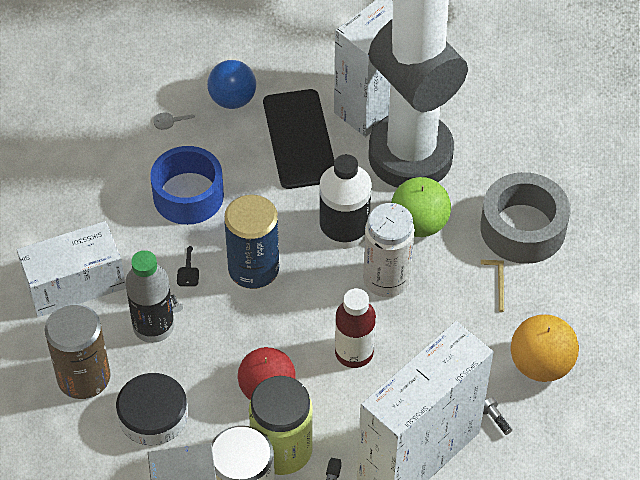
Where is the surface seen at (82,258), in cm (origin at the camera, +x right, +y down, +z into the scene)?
(-29.6, 2.3, 208.5)

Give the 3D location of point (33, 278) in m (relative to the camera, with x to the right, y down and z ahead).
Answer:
(-0.354, 0.048, 2.067)

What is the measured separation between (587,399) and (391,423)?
1.135 feet

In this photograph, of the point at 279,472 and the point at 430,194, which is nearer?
the point at 279,472

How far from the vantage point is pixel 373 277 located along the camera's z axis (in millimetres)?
2103

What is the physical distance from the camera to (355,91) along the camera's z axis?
7.302 feet

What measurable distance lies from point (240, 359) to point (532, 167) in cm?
48.9

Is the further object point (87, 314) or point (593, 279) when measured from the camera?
point (593, 279)

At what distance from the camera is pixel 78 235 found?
210.4 cm

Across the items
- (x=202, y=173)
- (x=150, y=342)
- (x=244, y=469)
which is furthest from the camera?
(x=202, y=173)

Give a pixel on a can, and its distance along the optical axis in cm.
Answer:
(77, 351), 195.4 cm

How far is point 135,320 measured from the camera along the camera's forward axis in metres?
2.067

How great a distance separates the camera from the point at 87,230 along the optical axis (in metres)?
2.109

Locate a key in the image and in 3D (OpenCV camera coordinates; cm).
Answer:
(188, 272), at (-16.9, 4.2, 215.4)

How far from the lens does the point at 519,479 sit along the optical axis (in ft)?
6.532

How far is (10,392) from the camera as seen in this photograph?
2.056m

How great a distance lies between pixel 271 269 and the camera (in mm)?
2120

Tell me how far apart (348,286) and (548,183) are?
0.295 meters

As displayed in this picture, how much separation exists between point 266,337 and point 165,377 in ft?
0.484
